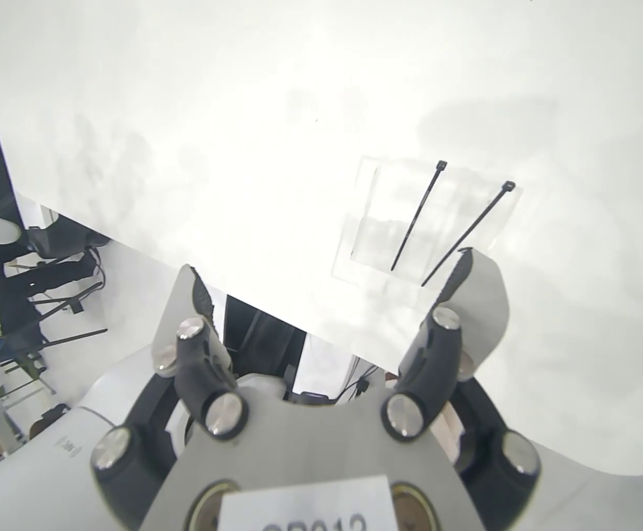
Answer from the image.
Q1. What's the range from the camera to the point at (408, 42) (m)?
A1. 0.151 meters.

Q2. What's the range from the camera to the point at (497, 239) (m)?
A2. 0.168 meters.

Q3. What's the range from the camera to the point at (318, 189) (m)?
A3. 0.211 meters.

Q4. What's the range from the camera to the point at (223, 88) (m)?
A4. 0.218 meters.

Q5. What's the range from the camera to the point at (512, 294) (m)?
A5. 0.176 meters.

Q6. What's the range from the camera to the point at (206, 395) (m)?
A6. 0.063 meters.

